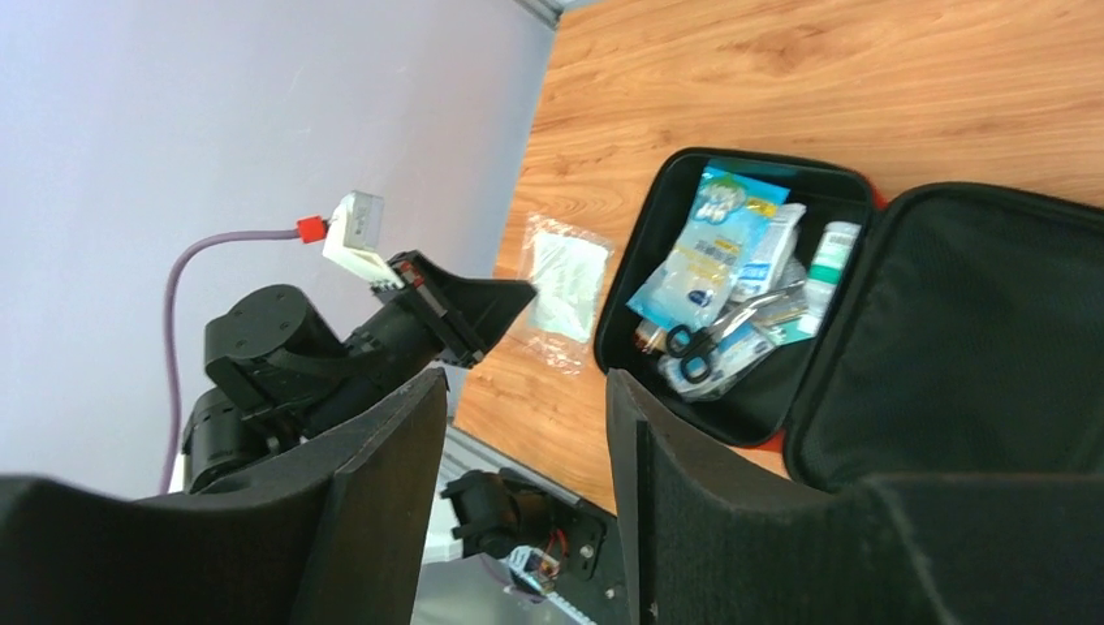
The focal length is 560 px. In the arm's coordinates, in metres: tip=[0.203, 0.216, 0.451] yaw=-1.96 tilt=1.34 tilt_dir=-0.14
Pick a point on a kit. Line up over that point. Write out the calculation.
Kit: at (940, 380)
Spot straight below the gripper: (942, 475)
Offset right in the image ~ 0.026 m
Offset up in the image ~ 0.059 m
Image right, in the arm's axes = (cos(yaw), sin(yaw)) = (cos(-1.96), sin(-1.96)) = (-0.379, -0.925)
Image up, in the arm's axes = (-sin(yaw), cos(yaw)) = (0.925, -0.379)
Move = offset right * image right + offset up * image up = 0.026 * (-0.379, -0.925) + 0.059 * (0.925, -0.379) = (0.045, -0.046) m
Goal = tip + move = (0.203, 0.216) + (0.045, -0.046) = (0.248, 0.170) m
Distance to move = sqrt(0.045**2 + (-0.046)**2) = 0.064 m
Lined up already (within 0.02 m)? 0.064 >= 0.02, so no
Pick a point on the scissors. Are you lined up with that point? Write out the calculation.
Scissors: at (691, 344)
Spot straight below the gripper: (942, 475)
Offset right in the image ~ -0.175 m
Offset up in the image ~ 0.134 m
Image right, in the arm's axes = (cos(yaw), sin(yaw)) = (cos(-1.96), sin(-1.96)) = (-0.379, -0.925)
Image up, in the arm's axes = (-sin(yaw), cos(yaw)) = (0.925, -0.379)
Move = offset right * image right + offset up * image up = -0.175 * (-0.379, -0.925) + 0.134 * (0.925, -0.379) = (0.190, 0.111) m
Goal = tip + move = (0.203, 0.216) + (0.190, 0.111) = (0.393, 0.327) m
Distance to move = sqrt(0.190**2 + 0.111**2) = 0.220 m
Lined up (within 0.02 m)? 0.220 >= 0.02, so no
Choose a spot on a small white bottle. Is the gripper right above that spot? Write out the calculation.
Small white bottle: at (841, 231)
Spot straight below the gripper: (942, 475)
Offset right in the image ~ -0.019 m
Offset up in the image ~ 0.200 m
Image right, in the arm's axes = (cos(yaw), sin(yaw)) = (cos(-1.96), sin(-1.96)) = (-0.379, -0.925)
Image up, in the arm's axes = (-sin(yaw), cos(yaw)) = (0.925, -0.379)
Move = offset right * image right + offset up * image up = -0.019 * (-0.379, -0.925) + 0.200 * (0.925, -0.379) = (0.192, -0.058) m
Goal = tip + move = (0.203, 0.216) + (0.192, -0.058) = (0.395, 0.158) m
Distance to move = sqrt(0.192**2 + (-0.058)**2) = 0.201 m
Lined up (within 0.02 m)? 0.201 >= 0.02, so no
